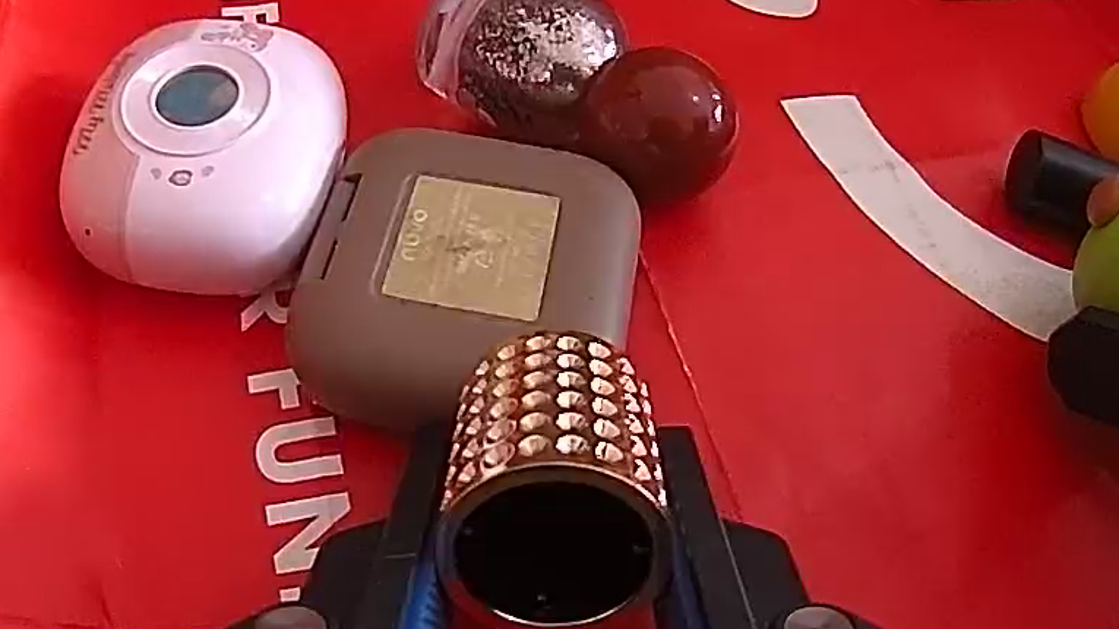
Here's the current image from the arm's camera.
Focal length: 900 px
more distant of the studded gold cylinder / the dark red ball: the dark red ball
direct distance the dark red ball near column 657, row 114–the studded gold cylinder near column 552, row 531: 0.071 meters
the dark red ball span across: 0.027 meters
